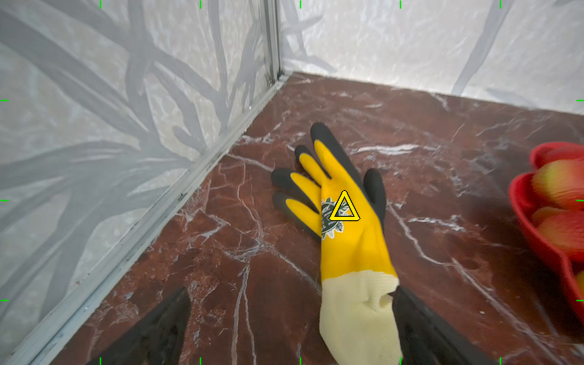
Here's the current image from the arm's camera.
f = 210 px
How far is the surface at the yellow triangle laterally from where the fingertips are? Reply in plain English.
Maybe 5.1 centimeters right.

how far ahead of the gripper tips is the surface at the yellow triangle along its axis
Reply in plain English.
Around 9.5 centimeters forward.

